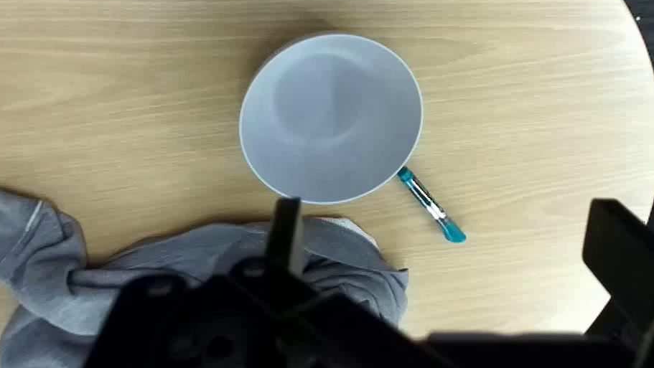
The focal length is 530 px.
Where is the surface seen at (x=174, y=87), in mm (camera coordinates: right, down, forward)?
(-144, -92, 496)

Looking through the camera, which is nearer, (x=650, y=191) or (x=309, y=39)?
(x=309, y=39)

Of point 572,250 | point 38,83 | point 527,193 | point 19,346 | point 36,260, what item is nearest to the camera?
point 38,83

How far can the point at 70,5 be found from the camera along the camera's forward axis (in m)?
0.44

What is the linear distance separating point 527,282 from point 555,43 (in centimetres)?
34.5

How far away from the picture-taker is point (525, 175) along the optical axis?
634mm

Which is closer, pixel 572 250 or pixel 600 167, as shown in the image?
pixel 600 167

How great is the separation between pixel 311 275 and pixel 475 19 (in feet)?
1.08

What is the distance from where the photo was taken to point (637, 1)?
1343mm

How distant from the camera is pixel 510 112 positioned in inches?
22.92

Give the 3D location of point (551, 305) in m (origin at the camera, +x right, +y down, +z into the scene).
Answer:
(0.328, 0.177, 0.769)

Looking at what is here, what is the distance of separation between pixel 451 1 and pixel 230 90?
0.23 meters

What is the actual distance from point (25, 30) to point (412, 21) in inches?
13.51

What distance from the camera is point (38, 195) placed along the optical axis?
52.2 cm

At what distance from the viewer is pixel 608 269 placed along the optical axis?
145 millimetres

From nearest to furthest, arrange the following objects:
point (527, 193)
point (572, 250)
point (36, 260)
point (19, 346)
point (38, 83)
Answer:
1. point (38, 83)
2. point (36, 260)
3. point (19, 346)
4. point (527, 193)
5. point (572, 250)

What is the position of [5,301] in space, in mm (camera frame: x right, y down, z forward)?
(-339, 124, 574)

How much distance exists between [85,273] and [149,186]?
0.10 metres

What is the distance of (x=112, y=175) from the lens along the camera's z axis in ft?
1.74

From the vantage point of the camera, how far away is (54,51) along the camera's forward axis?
45.9cm

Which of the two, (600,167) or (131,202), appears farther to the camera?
(600,167)

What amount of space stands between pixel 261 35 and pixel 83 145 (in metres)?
0.20

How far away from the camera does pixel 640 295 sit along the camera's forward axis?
130mm
